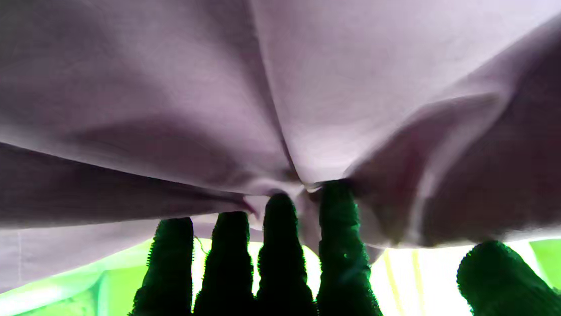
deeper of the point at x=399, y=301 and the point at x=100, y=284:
the point at x=399, y=301
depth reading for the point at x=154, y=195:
95mm
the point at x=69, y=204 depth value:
88mm
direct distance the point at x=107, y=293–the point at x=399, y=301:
472mm
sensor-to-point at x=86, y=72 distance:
61mm
